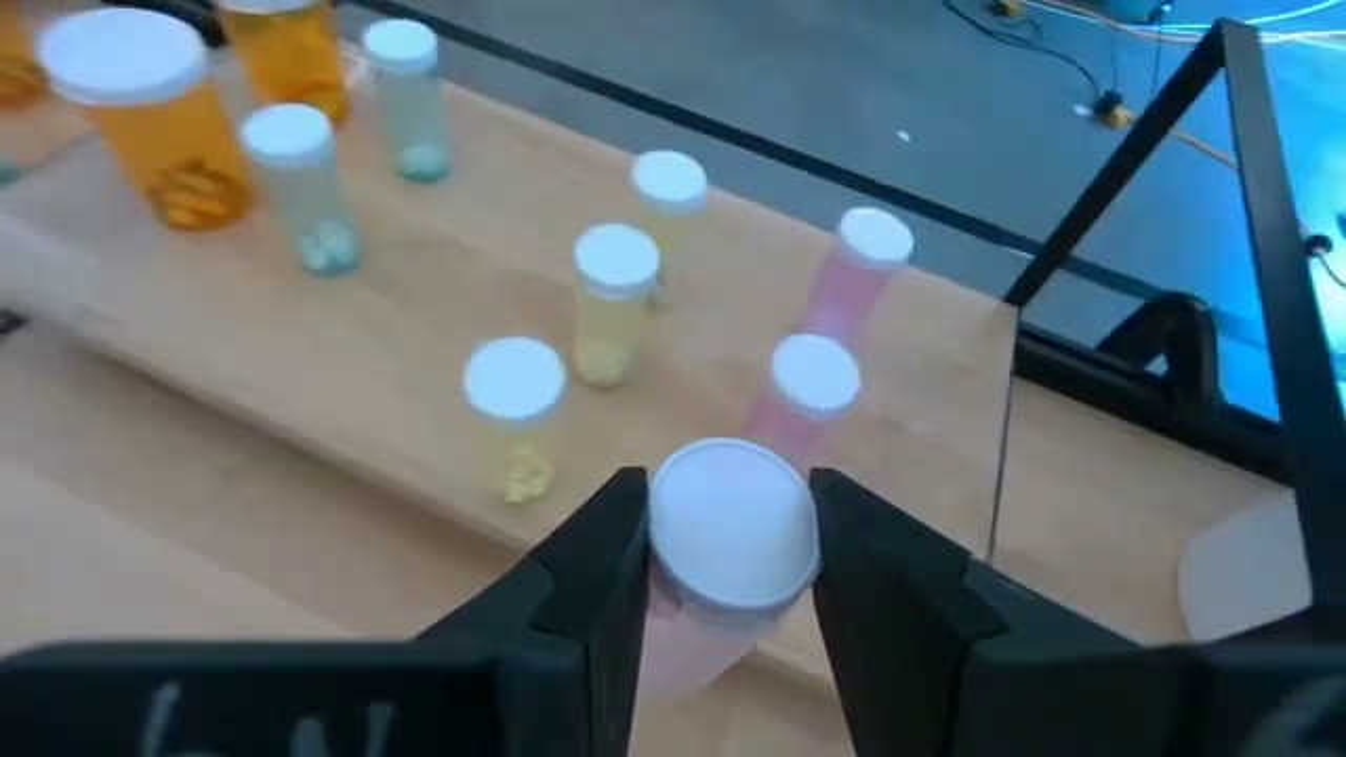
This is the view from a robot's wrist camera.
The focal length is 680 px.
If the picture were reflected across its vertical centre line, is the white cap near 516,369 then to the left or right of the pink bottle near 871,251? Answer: right
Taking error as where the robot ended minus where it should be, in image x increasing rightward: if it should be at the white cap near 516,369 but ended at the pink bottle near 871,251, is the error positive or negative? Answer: positive
